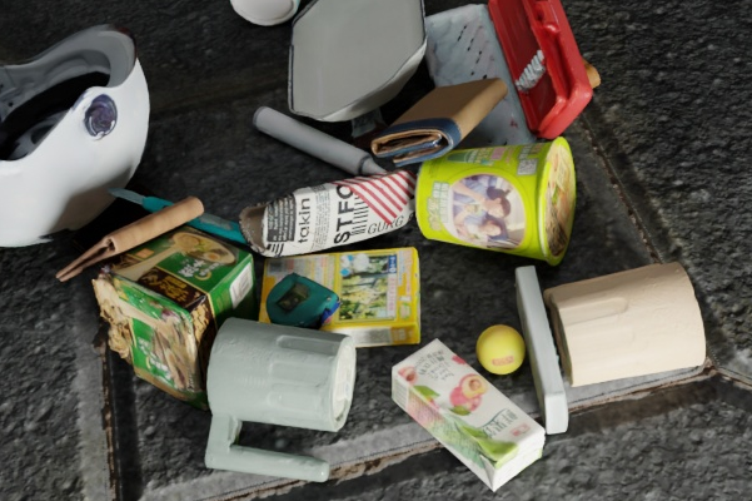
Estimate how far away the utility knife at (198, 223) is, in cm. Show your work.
Edges: (110, 191), (244, 235)
True size parallel to the image plane ≈ 13.2 cm
Apparent size = √((244 − 110)² + (235 − 191)²) = 141 px
Focal length ≈ 1150 px
Distance = focal length × true size / apparent size = 1150 × 13.2 / 141 = 107.7 cm
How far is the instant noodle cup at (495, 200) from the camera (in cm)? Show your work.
Edges: (414, 199), (576, 198)
True size parallel to the image plane ≈ 14.4 cm
Apparent size = √((576 − 414)² + (199 − 198)²) = 162 px
Distance = focal length × true size / apparent size = 1150 × 14.4 / 162 = 102.2 cm
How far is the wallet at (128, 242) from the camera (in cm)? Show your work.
Edges: (57, 273), (202, 202)
True size parallel to the image plane ≈ 14.4 cm
Apparent size = √((202 − 57)² + (273 − 202)²) = 161 px
Distance = focal length × true size / apparent size = 1150 × 14.4 / 161 = 102.9 cm
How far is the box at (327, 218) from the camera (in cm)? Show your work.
Edges: (241, 233), (414, 194)
True size parallel to the image plane ≈ 16.1 cm
Apparent size = √((414 − 241)² + (233 − 194)²) = 177 px
Distance = focal length × true size / apparent size = 1150 × 16.1 / 177 = 104.6 cm
